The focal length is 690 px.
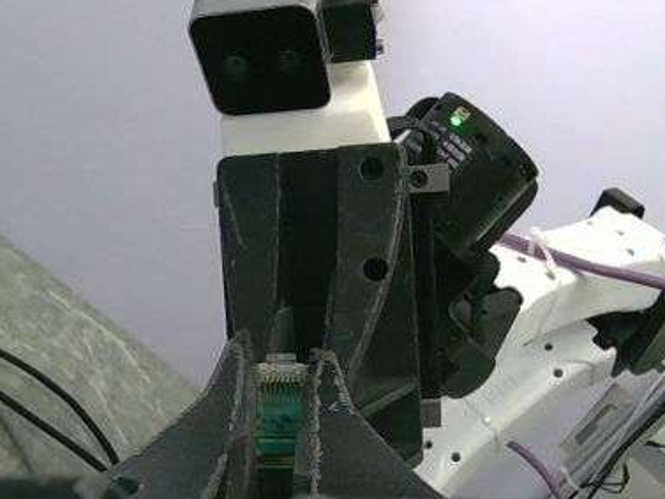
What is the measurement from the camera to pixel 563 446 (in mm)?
819

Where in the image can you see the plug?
[276, 399]

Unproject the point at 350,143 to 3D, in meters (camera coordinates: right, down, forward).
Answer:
(0.006, -0.036, 0.238)

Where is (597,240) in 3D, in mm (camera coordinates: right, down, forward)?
(174, -6, 458)

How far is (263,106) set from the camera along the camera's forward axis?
0.241 m

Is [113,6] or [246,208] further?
[113,6]

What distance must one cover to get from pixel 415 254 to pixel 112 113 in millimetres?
623

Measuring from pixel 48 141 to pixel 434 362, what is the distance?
0.672 m

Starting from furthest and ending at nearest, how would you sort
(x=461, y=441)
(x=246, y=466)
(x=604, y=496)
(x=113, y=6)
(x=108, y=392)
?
(x=604, y=496) → (x=113, y=6) → (x=108, y=392) → (x=461, y=441) → (x=246, y=466)

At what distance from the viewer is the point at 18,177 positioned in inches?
30.90

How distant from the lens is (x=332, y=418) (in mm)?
101

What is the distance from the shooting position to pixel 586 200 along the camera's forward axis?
78.1cm

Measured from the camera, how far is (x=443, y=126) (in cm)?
29.6

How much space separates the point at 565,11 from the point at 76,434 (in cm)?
64.4

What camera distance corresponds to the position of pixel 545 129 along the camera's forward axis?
2.531 ft

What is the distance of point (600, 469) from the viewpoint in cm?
79.4

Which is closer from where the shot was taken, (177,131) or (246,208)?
(246,208)

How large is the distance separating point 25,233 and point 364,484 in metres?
0.800
